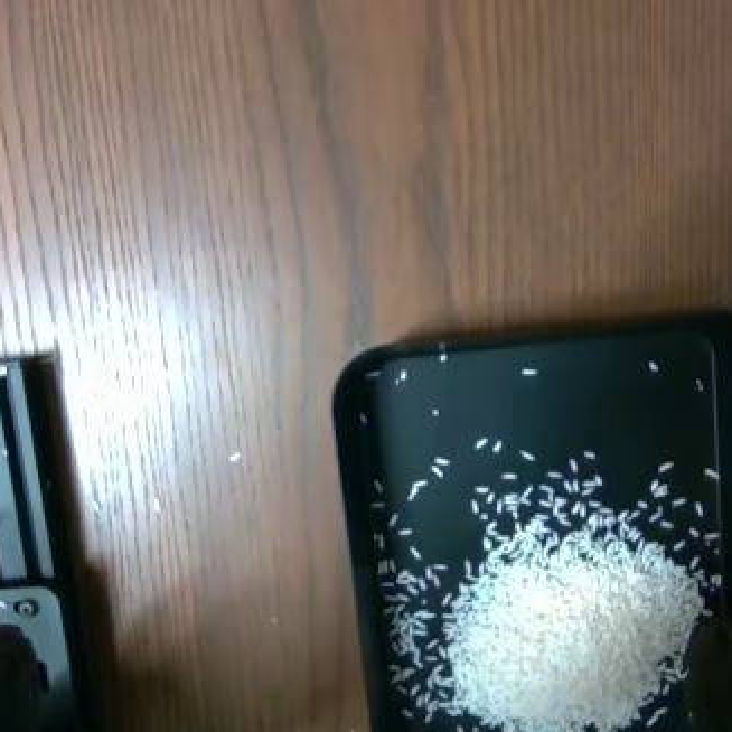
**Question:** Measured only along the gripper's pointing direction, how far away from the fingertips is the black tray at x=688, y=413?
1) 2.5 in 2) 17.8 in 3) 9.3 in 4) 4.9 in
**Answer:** 3

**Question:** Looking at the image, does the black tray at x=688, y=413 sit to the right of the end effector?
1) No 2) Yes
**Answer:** 2

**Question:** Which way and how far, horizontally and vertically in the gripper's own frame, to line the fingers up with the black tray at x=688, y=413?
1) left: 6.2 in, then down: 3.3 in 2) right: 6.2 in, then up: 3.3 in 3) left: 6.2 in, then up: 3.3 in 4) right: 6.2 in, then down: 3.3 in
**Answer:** 4

